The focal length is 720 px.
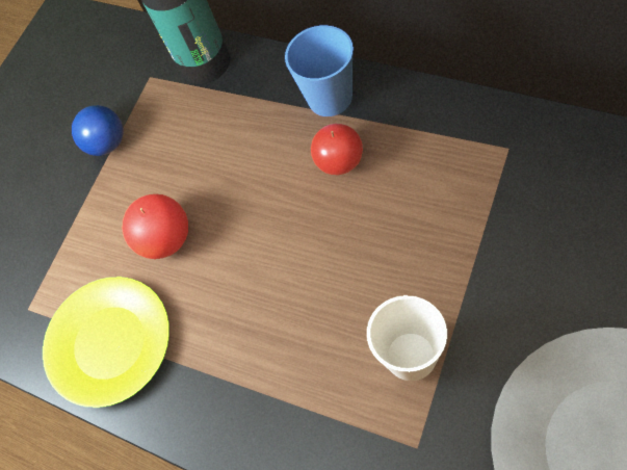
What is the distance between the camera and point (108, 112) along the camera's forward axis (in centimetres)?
95.8

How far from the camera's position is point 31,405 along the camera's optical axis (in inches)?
60.04

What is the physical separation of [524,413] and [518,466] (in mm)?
53

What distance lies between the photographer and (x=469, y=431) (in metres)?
0.761

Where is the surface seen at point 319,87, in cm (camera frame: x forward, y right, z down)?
(88.8, 0.7, -18.0)

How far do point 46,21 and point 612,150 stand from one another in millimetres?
857

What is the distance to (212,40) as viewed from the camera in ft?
3.175

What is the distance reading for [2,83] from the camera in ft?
3.591

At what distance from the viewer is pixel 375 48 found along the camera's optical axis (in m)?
1.234

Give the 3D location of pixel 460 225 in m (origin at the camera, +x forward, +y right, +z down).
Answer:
(0.862, 0.171, -0.012)

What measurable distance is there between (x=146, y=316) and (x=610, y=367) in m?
0.520

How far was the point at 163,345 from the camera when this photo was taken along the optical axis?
84.3 cm

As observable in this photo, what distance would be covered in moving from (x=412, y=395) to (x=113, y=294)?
0.382 meters

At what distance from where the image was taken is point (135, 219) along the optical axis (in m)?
0.857

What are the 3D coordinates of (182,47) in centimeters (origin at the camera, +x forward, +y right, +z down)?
(95.1, -17.4, -24.9)

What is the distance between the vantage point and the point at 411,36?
117.1 centimetres

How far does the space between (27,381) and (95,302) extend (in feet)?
0.411

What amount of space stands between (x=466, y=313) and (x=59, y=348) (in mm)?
485
